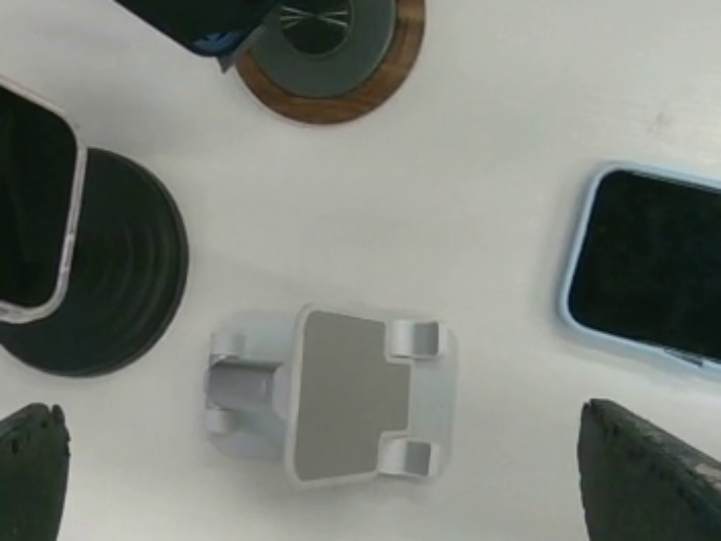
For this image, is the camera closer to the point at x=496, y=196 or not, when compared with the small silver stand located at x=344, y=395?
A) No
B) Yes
A
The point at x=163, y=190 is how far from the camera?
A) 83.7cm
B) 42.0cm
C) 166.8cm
B
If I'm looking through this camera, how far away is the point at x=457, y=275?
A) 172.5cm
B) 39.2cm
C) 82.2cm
B
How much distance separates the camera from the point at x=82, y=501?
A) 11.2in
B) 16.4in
B
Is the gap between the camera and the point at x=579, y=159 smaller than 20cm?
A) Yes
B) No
B
